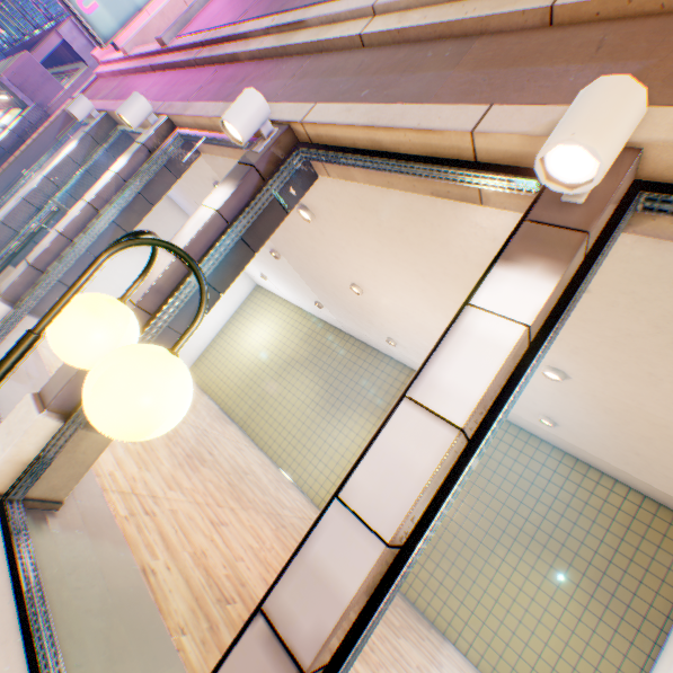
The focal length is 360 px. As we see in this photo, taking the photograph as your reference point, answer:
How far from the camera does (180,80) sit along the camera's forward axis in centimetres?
580

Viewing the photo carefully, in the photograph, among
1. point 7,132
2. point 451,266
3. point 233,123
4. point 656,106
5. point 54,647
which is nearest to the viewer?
point 656,106

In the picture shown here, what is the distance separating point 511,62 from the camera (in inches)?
99.2

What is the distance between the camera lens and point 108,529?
142 inches

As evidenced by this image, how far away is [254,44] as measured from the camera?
15.4 feet

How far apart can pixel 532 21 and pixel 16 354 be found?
11.7ft

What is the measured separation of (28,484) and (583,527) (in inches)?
340

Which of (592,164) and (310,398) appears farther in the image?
(310,398)

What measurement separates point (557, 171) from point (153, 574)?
452 centimetres

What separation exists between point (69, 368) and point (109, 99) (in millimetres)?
6917

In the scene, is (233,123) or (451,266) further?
(451,266)

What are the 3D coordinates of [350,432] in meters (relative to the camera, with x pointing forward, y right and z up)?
(9.85, 0.37, -2.62)

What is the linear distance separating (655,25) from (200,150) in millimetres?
5443

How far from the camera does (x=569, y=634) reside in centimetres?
630

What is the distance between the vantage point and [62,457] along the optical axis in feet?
10.7

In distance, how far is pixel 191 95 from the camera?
5.23 m

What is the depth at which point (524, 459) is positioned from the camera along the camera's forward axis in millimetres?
7816

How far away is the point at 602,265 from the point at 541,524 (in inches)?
255

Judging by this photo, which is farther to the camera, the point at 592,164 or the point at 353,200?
the point at 353,200

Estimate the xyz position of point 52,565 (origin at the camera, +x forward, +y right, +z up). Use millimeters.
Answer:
(2847, -2245, -1809)

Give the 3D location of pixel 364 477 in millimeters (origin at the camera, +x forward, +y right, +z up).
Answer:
(1641, 129, -643)

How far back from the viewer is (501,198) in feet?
8.76

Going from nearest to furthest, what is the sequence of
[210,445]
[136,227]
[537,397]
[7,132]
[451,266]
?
[451,266], [537,397], [210,445], [136,227], [7,132]
